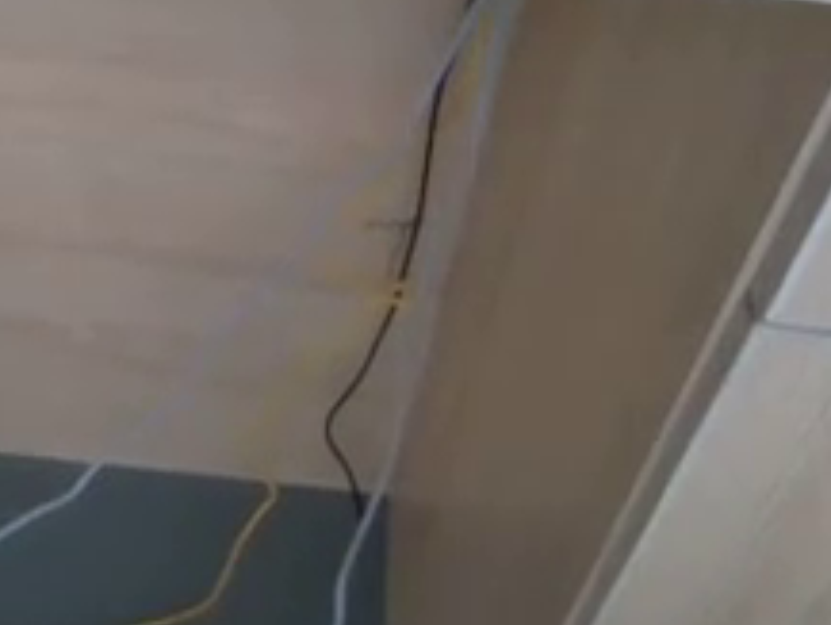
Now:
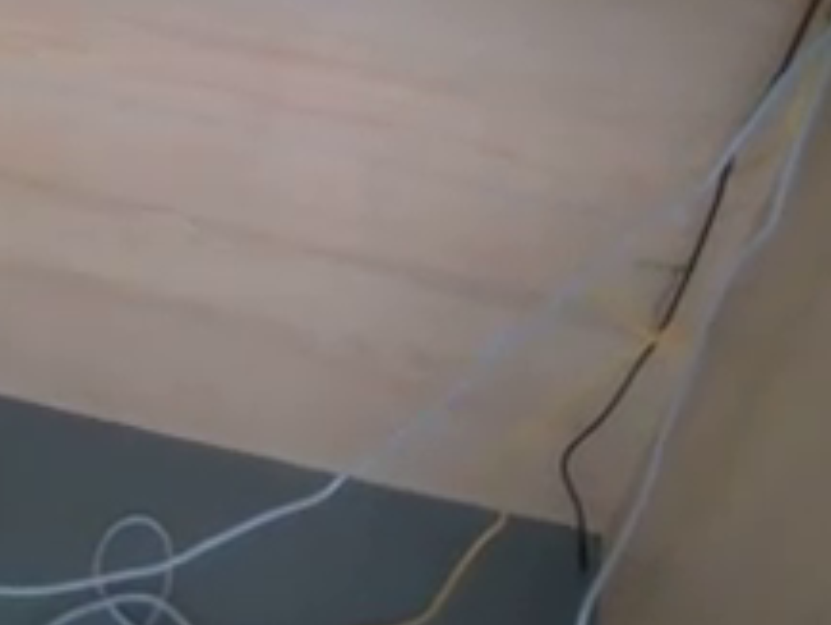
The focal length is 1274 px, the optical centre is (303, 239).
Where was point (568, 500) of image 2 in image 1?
[336, 464]
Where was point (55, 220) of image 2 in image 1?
out of view
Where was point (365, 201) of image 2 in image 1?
[88, 188]
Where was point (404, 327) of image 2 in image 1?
[151, 312]
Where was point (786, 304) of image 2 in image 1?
[490, 253]
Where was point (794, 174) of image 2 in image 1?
[492, 122]
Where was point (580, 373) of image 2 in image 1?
[332, 340]
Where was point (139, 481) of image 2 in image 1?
out of view
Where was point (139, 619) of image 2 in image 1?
out of view
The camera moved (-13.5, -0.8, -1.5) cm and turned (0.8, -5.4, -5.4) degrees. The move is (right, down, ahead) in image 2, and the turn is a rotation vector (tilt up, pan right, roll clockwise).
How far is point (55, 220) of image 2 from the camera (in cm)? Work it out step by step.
In image 1: out of view, so can't triangulate
Depth by eye ≈ 123.2 cm
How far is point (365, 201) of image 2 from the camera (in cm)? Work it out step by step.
In image 1: (88, 188)
Lens distortion: small
Without the rotation = (88, 188) rotated by (-0.8, 5.4, 5.4) degrees = (215, 192)
Disparity in x = 215 - 365 = -150 px
Pixels from centre = 215 - 303 = -88 px
Depth = (focal length × move right - pixels from centre × move ahead) / disparity = (1274 × (-13.5) - (-88) × (-1.5)) / (-150) = (-17199 - 132) / (-150) = -17331 / (-150) = 115.5 cm
